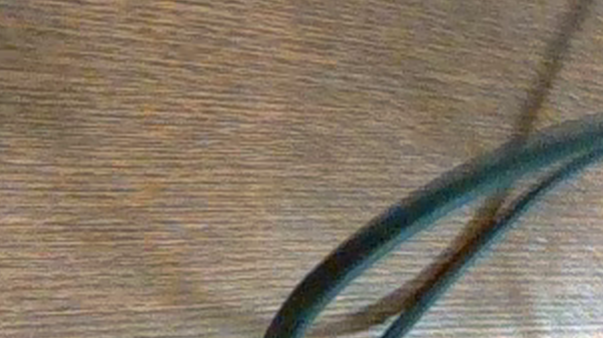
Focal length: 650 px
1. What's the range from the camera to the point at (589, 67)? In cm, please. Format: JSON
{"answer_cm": 17.9}
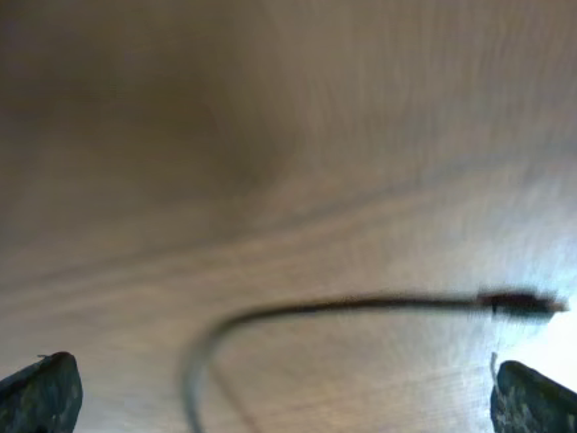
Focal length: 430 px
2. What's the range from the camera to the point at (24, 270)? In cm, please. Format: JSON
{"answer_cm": 15.9}
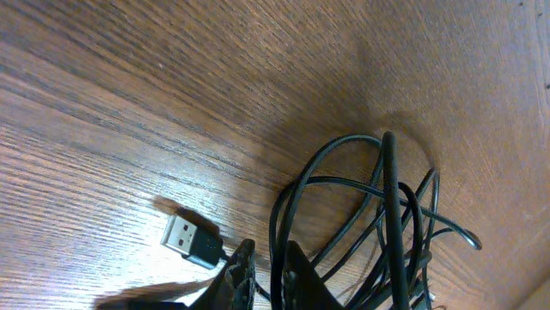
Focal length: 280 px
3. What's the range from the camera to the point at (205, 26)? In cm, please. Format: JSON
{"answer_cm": 8.6}
